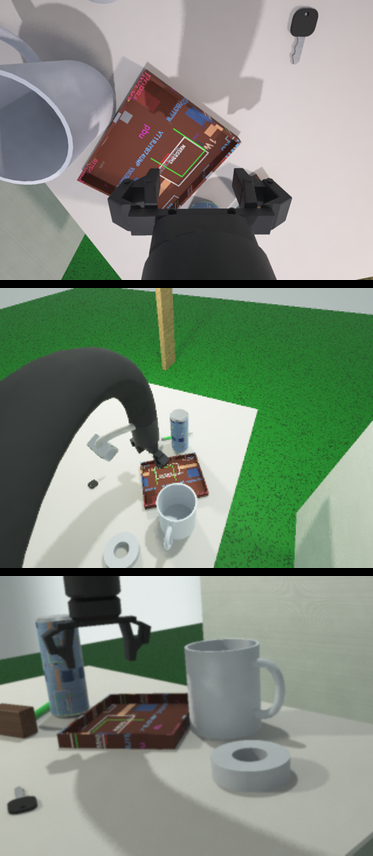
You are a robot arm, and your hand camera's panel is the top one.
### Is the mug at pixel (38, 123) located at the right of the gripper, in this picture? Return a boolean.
False

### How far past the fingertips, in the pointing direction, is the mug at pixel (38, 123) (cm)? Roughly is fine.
6 centimeters.

